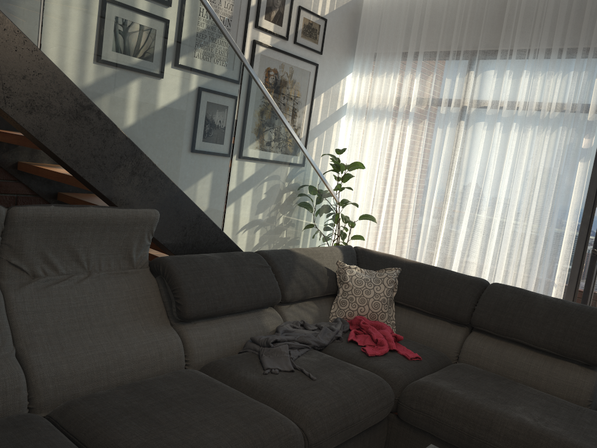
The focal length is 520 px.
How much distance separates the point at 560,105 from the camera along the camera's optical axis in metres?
4.12

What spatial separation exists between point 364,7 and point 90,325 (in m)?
4.33

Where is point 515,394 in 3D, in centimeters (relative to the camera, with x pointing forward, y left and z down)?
(228, -96, 75)

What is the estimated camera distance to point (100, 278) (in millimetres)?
2156

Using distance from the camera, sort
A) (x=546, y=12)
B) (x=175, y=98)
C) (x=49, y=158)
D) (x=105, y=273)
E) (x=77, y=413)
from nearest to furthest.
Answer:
(x=77, y=413) < (x=105, y=273) < (x=175, y=98) < (x=49, y=158) < (x=546, y=12)

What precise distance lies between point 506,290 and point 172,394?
6.23 feet

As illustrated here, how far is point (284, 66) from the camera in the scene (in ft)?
15.1

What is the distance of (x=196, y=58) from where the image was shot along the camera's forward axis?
8.31 feet

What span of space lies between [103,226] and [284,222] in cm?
134

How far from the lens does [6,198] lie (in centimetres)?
308

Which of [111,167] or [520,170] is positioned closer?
[111,167]

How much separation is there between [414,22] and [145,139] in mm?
3337

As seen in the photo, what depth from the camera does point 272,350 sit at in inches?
89.4

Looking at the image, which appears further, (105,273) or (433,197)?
(433,197)

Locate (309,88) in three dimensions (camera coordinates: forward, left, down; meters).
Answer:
(4.92, -0.10, -1.29)

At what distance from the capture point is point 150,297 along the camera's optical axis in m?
2.26

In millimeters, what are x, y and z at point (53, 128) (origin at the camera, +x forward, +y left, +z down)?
(2033, 964, -375)

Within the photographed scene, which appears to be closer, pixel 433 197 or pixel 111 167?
pixel 111 167

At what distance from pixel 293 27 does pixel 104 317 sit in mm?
3417

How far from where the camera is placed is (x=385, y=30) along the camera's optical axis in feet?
16.5

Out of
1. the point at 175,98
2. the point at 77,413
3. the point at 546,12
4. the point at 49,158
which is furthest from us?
the point at 546,12

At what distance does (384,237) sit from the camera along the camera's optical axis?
505cm

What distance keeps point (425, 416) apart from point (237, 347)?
2.90 ft
